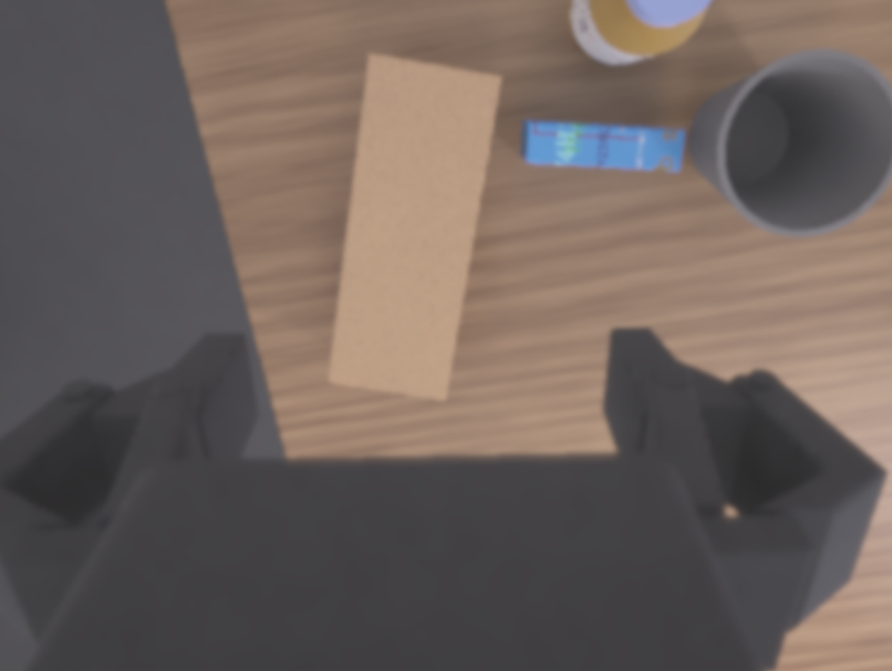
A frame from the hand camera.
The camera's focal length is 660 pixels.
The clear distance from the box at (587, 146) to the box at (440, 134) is 16 millimetres.
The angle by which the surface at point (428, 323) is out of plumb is 90 deg.
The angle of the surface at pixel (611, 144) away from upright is 90 deg.
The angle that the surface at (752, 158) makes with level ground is 0 deg.
